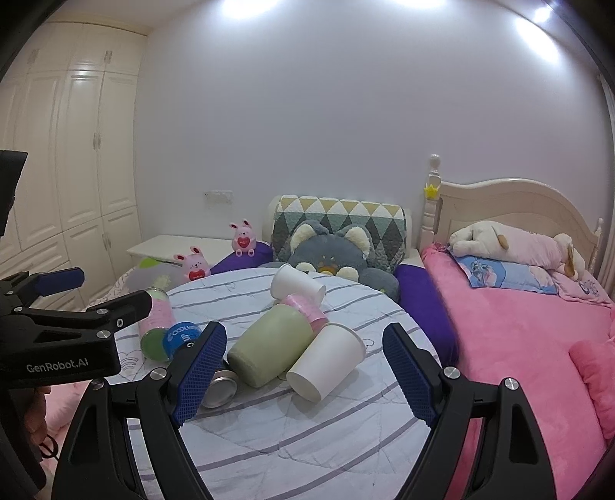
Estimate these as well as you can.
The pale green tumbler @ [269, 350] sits 26.9 cm from the camera.
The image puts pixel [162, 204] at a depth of 159.6 cm.
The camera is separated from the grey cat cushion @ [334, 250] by 99.7 cm.
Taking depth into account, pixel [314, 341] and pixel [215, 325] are 19.9 cm apart.
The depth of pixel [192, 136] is 132.0 cm.
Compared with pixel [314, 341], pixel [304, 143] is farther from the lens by 89.0 cm.
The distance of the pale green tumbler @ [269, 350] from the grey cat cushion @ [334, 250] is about 76.6 cm.
